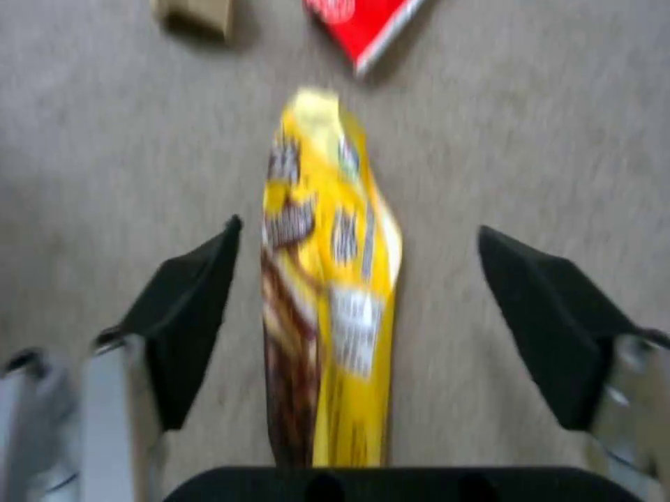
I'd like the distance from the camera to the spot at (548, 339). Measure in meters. 0.093
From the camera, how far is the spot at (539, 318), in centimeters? 9.7
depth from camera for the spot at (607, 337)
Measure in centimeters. 8.0
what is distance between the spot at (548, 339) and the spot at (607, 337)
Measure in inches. 0.6
